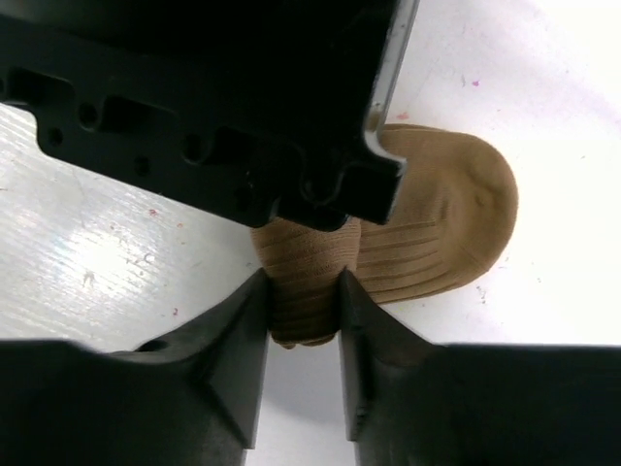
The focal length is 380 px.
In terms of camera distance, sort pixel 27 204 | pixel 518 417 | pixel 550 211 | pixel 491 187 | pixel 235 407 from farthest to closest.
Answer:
pixel 550 211, pixel 491 187, pixel 27 204, pixel 235 407, pixel 518 417

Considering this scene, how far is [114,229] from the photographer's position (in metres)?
0.153

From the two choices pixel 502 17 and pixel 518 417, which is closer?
pixel 518 417

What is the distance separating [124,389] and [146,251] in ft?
0.412

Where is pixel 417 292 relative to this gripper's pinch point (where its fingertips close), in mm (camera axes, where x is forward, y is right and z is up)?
(28, 51, -10)

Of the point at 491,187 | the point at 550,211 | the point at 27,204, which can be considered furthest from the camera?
the point at 550,211

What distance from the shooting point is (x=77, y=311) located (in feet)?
0.500

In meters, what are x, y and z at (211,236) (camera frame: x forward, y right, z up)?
(0.162, -0.045, -0.002)

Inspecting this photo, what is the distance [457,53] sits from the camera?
180 mm

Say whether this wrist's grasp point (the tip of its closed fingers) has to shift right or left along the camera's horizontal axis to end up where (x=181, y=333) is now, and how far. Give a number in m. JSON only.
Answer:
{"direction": "left", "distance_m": 0.025}

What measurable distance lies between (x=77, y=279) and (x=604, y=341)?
0.266 meters

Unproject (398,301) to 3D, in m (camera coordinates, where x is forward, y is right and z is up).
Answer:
(0.180, 0.038, -0.033)

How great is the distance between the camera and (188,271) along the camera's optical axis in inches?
6.32

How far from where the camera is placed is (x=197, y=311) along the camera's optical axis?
0.533ft

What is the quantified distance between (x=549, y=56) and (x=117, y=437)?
23.2cm

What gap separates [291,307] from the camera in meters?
0.139

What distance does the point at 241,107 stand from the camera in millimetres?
53

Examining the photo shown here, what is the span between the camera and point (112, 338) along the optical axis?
0.511 ft

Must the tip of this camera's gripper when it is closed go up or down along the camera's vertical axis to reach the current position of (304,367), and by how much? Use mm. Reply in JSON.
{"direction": "down", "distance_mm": 44}

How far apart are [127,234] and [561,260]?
212 mm

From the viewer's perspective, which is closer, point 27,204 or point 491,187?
point 27,204

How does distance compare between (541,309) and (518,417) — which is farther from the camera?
(541,309)

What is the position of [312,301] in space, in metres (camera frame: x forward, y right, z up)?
(0.139, -0.002, -0.026)

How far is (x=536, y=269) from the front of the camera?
19.8 centimetres

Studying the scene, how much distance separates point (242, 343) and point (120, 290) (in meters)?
0.097

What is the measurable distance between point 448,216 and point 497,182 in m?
0.027

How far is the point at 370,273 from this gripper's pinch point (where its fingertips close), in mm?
37
